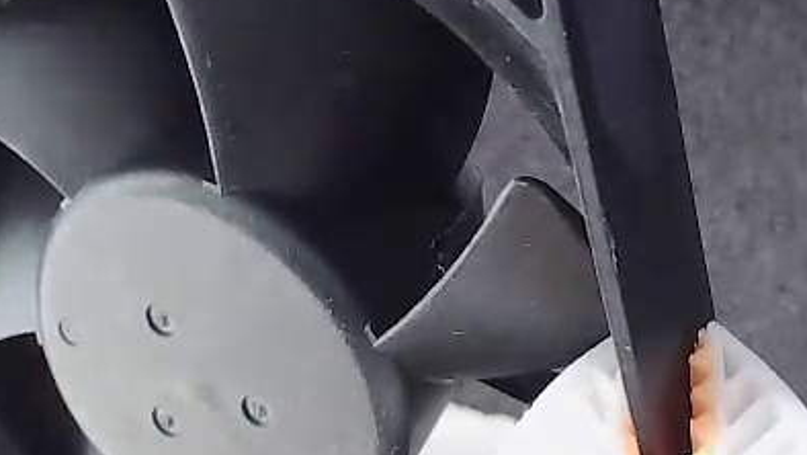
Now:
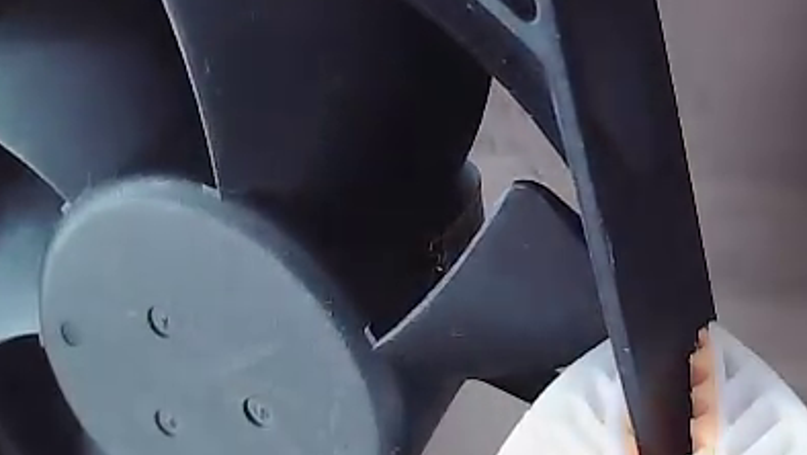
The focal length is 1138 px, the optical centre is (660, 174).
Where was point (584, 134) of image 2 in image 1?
moved
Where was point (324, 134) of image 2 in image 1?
moved
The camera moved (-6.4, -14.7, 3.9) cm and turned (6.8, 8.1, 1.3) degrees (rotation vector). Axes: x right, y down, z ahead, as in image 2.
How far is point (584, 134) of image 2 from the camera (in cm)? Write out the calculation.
Match in image 1: it moved, so can't triangulate
Estimated depth ≈ 11.1 cm
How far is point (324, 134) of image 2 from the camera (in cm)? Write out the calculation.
Match in image 1: it moved, so can't triangulate
Estimated depth ≈ 13.0 cm
